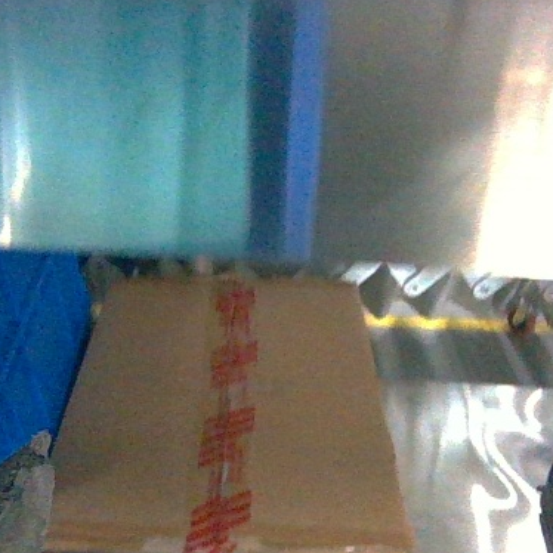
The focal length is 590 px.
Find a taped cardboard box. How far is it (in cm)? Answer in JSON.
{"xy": [225, 454], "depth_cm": 64.6}
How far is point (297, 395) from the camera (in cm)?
71.4
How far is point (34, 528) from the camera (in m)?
0.090
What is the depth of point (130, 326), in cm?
80.7
